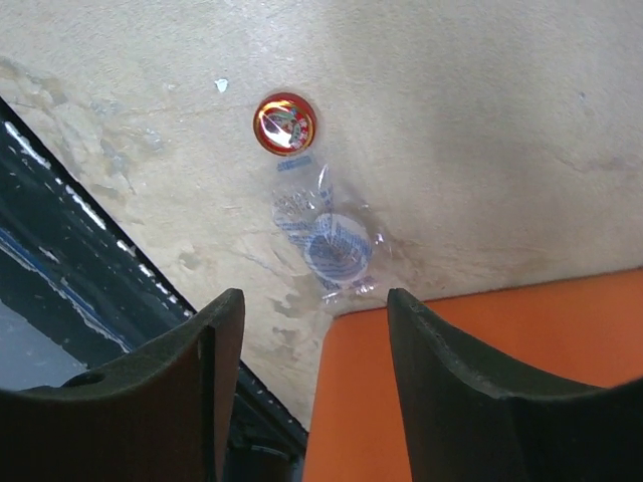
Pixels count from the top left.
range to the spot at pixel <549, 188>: 192 mm
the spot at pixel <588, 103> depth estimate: 166 mm
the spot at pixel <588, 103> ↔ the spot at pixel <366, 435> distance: 165 mm
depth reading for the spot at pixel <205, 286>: 261 mm
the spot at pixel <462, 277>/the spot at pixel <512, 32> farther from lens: the spot at pixel <462, 277>
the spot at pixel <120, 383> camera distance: 68 mm
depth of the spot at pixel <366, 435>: 195 mm
